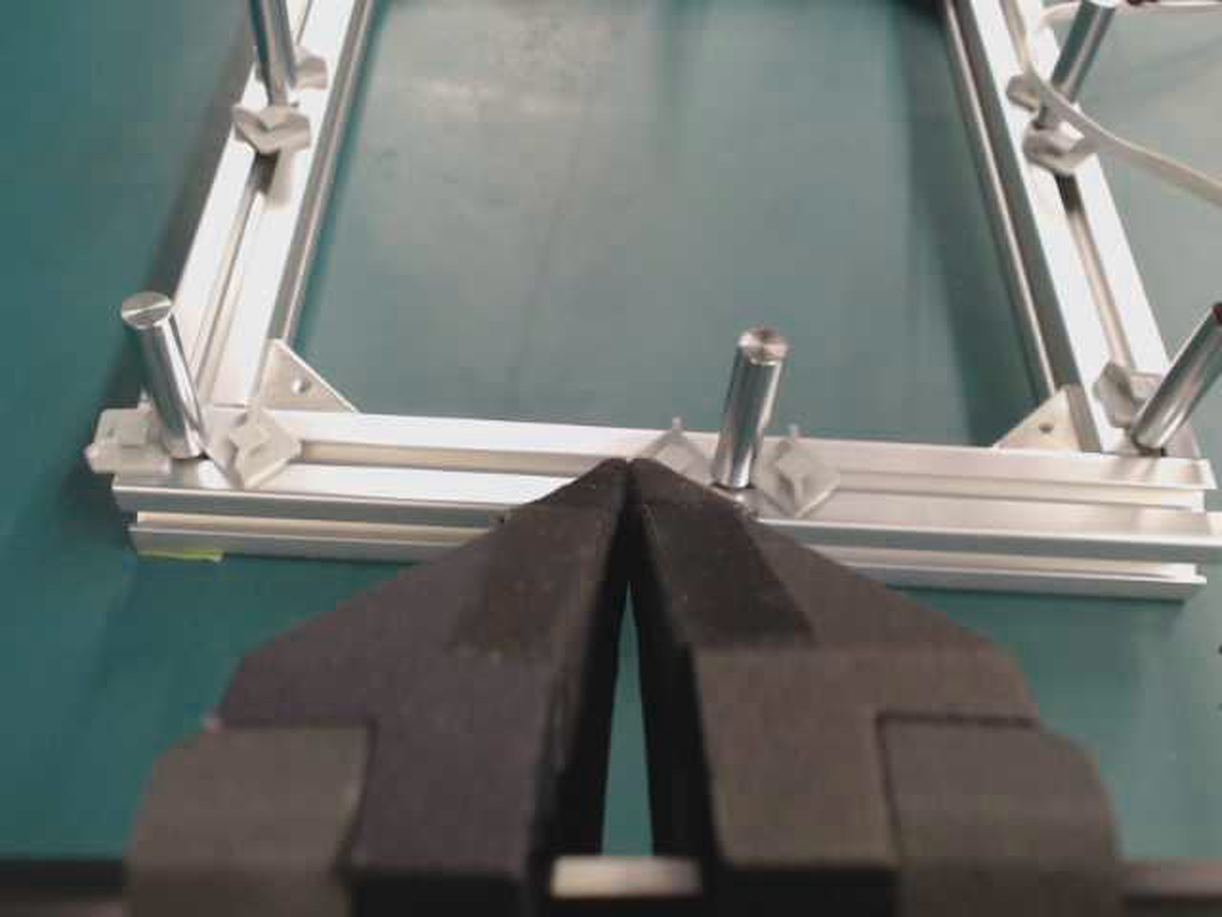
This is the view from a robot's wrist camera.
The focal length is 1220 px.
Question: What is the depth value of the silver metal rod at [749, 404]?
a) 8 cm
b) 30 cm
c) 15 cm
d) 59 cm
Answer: b

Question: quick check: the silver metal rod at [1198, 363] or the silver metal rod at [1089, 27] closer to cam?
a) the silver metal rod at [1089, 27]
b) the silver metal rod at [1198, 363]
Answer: b

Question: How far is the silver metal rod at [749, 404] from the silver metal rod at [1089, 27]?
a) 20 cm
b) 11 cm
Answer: a

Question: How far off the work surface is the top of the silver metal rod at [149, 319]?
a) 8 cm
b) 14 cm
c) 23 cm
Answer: a

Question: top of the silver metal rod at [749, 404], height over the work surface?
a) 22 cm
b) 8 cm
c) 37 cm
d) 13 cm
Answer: b

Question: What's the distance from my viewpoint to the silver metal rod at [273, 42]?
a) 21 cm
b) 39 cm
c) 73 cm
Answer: b

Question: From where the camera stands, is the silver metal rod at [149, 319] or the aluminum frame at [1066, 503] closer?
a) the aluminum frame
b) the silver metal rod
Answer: b

